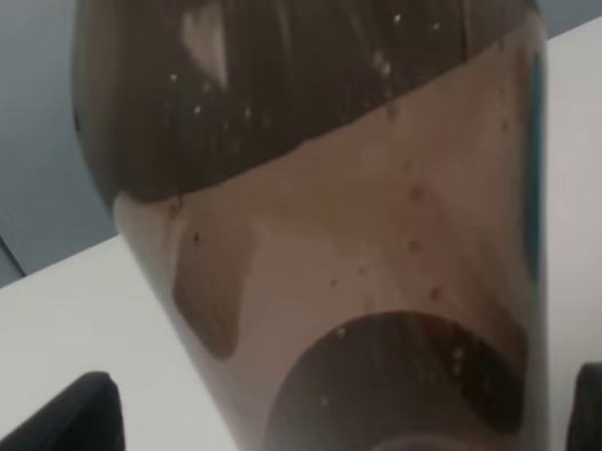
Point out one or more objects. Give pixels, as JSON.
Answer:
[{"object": "bottle", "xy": [334, 235]}]

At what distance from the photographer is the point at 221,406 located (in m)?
0.258

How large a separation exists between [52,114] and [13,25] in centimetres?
6.1

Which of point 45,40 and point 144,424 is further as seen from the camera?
point 45,40

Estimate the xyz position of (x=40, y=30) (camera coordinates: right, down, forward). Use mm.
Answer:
(-164, -123, 446)

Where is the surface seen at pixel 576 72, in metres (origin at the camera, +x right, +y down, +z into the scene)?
(0.152, -0.085, 0.388)

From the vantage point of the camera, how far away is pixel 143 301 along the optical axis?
31.7 centimetres

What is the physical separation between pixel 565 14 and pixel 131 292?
0.421 m

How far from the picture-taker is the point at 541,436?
0.223m

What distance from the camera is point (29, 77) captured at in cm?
45.7

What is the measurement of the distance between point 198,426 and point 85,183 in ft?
0.966

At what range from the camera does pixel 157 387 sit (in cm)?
27.4

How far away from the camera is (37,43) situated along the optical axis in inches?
17.66

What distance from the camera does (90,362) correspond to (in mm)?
293

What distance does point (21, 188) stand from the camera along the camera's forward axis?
1.606 feet

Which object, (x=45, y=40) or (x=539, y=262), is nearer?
(x=539, y=262)

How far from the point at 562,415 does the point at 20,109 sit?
0.384m

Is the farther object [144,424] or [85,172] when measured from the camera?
[85,172]
